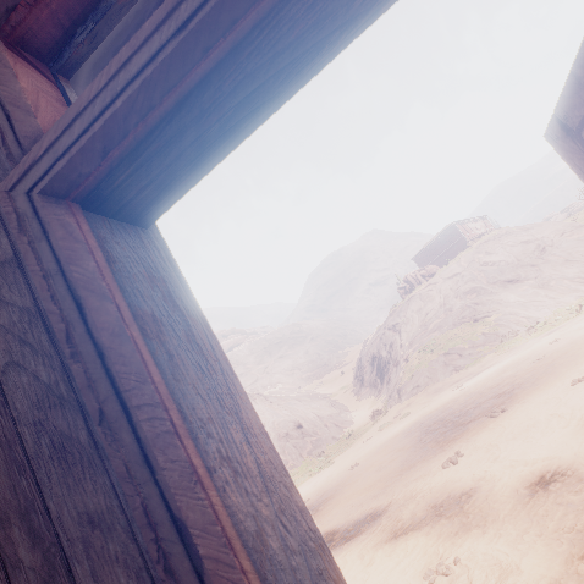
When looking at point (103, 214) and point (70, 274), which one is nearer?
point (70, 274)

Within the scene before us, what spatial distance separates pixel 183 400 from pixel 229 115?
1.95ft

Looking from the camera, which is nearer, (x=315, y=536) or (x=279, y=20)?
(x=279, y=20)

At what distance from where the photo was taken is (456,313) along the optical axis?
3010cm

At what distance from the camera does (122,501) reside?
0.79 metres

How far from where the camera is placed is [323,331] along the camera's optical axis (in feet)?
230

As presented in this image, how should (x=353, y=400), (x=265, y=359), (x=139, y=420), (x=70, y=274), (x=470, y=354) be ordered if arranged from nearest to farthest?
(x=139, y=420) → (x=70, y=274) → (x=470, y=354) → (x=353, y=400) → (x=265, y=359)

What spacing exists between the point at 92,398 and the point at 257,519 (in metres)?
0.37

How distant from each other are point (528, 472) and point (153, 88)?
743 centimetres

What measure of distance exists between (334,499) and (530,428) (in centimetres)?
707

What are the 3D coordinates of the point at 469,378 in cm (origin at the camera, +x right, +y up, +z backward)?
(972, -473, -2038)

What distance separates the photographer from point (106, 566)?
2.62ft

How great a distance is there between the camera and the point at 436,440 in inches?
459

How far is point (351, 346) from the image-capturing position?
64371 millimetres

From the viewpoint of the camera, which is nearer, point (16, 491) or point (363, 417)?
point (16, 491)

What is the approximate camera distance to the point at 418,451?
38.5 feet

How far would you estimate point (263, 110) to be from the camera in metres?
0.89

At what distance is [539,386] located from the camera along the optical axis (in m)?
10.4

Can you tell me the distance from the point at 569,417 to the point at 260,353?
6125cm

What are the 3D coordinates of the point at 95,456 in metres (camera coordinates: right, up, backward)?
(-0.40, -0.34, -0.83)

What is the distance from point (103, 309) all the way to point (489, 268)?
35135 millimetres

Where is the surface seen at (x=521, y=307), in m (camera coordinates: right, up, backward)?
(16.04, -1.13, -26.06)

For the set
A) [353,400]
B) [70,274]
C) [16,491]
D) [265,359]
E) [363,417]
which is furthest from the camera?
[265,359]
